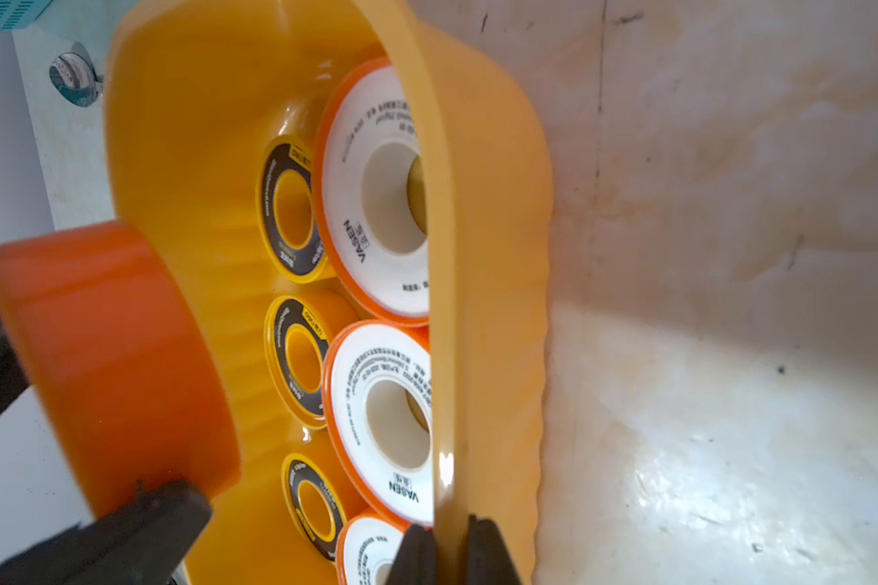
orange-rimmed white-faced spool pixel = 103,364
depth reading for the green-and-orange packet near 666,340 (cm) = Can't see any green-and-orange packet.
